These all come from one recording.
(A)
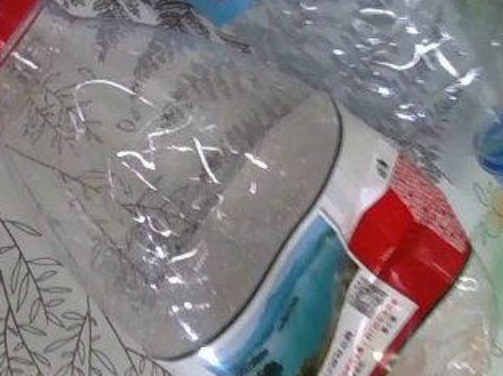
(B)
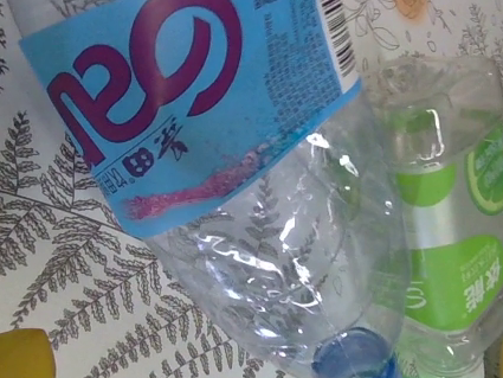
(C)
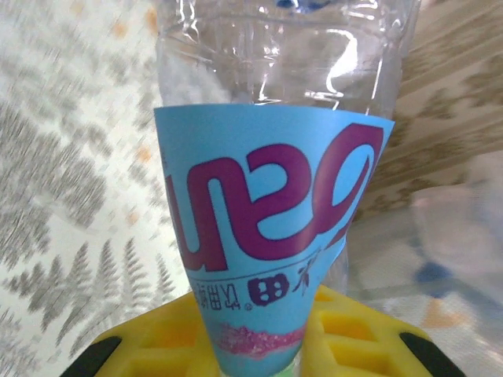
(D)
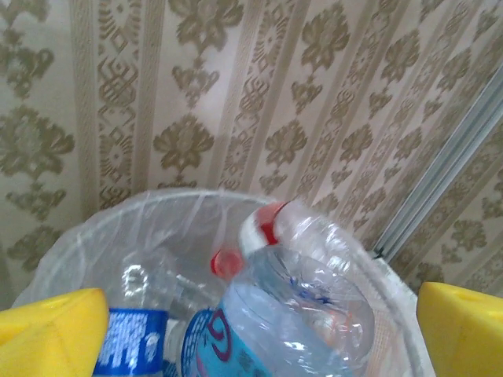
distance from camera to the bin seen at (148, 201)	266 millimetres
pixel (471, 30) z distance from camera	441 millimetres
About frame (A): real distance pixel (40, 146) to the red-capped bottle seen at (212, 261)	53 millimetres
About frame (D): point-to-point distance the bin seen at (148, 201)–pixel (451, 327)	238 millimetres
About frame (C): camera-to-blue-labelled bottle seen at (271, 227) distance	55 millimetres
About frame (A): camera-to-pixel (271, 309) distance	142 millimetres
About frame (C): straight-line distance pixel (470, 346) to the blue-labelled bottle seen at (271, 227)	282 millimetres
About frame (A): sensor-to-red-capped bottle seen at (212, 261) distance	146 millimetres
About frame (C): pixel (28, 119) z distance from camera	228 millimetres
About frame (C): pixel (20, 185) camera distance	210 millimetres
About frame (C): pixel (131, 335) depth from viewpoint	65 millimetres
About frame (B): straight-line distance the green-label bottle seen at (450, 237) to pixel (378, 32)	100 millimetres
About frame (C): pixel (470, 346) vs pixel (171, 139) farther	Pixel (470, 346)
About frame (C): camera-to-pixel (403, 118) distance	417 millimetres
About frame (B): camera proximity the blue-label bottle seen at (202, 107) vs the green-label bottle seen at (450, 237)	The blue-label bottle
